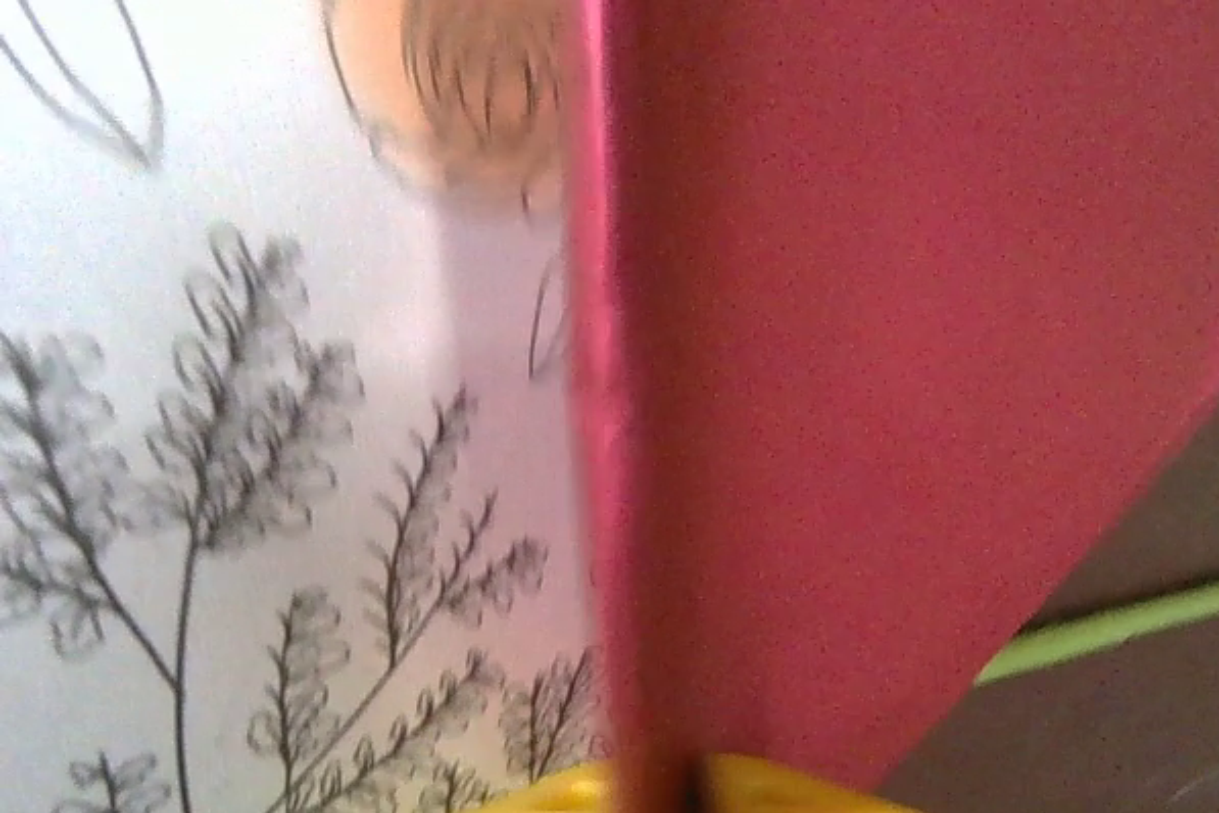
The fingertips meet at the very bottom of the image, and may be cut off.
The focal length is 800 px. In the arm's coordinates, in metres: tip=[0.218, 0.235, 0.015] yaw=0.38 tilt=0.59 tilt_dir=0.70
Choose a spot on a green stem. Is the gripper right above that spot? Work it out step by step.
Green stem: pixel (1144, 613)
Where the gripper would land: (668, 792)
Error right in the image ≈ 0.109 m
Error up in the image ≈ -0.005 m (measured parallel to the ground, though from here the point appears above the landing spot)
Image right, in the arm's axes = (cos(yaw), sin(yaw)) = (cos(0.38), sin(0.38)) = (0.929, 0.371)
Image up, in the arm's axes = (-sin(yaw), cos(yaw)) = (-0.371, 0.929)
Move = error right × image right + error up × image up = 0.109 × (0.929, 0.371) + (-0.005) × (-0.371, 0.929) = (0.103, 0.036) m
New position = tip + move = (0.218, 0.235) + (0.103, 0.036) = (0.321, 0.271) m
Length of the move = √(0.103² + 0.036²) = 0.109 m
Lined up (within 0.02 m)? 0.109 ≥ 0.02, so no
